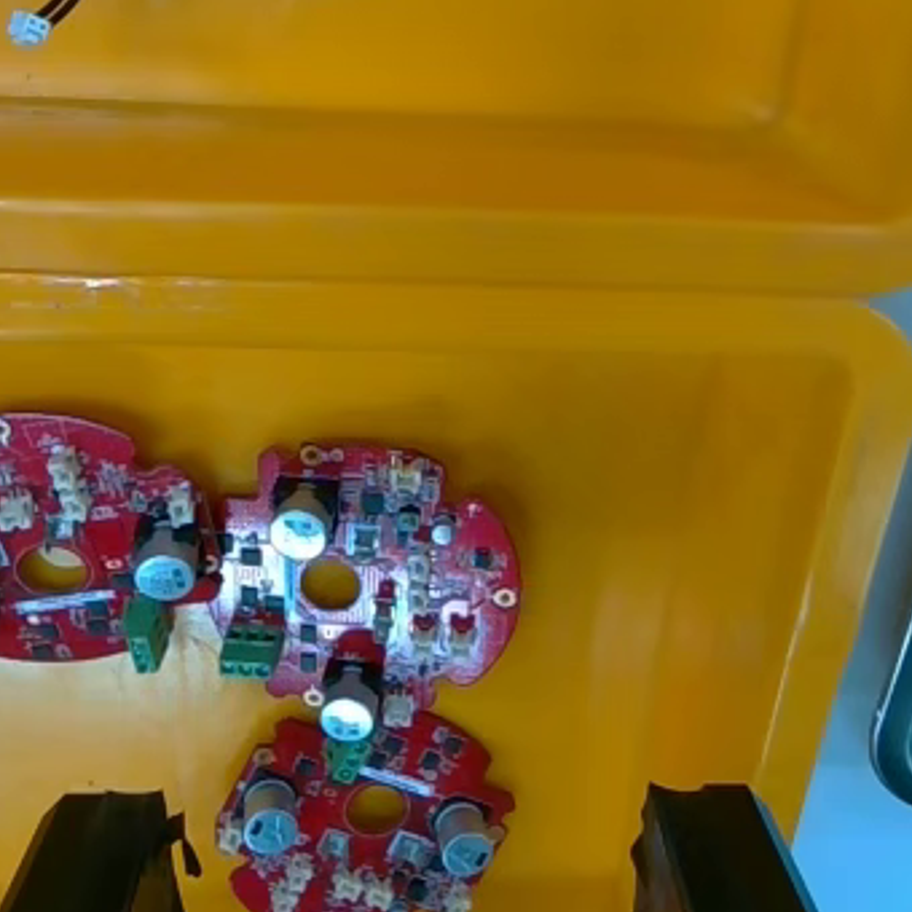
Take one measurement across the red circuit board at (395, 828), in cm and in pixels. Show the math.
Physical size: about 9.2 cm
Edge pixels: (218, 838), (504, 822)
Apparent size = sqrt((504 - 218)^2 + (838 - 822)^2) = 286 px
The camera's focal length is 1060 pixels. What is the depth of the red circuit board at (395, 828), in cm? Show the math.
Depth = focal length * physical size / apparent size = 1060 * 9.2 / 286 = 34.1 cm
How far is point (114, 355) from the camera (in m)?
0.277
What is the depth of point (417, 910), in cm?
35.0
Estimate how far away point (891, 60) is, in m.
0.220
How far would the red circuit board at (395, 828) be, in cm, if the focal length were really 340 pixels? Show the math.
Depth = focal length * physical size / apparent size = 340 * 9.2 / 286 = 10.9 cm
